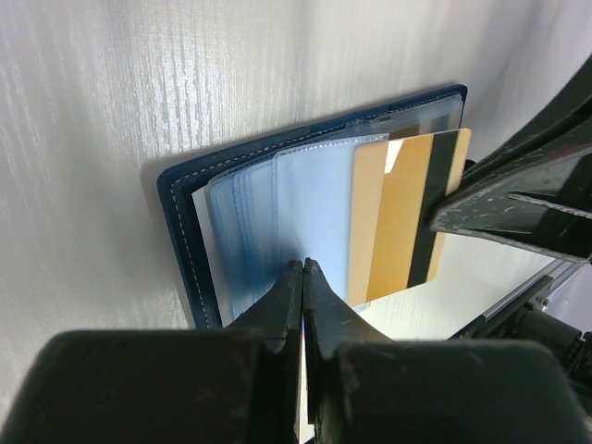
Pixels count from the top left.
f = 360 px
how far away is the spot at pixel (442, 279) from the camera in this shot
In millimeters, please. It's about 271 millimeters away.
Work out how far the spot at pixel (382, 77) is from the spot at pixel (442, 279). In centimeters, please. 17.6 centimeters
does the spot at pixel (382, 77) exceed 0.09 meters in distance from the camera yes
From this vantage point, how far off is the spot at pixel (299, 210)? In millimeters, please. Somewhere near 133 millimeters.
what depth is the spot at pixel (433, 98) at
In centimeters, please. About 16.9 centimeters from the camera.
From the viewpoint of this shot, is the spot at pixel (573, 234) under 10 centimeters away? no
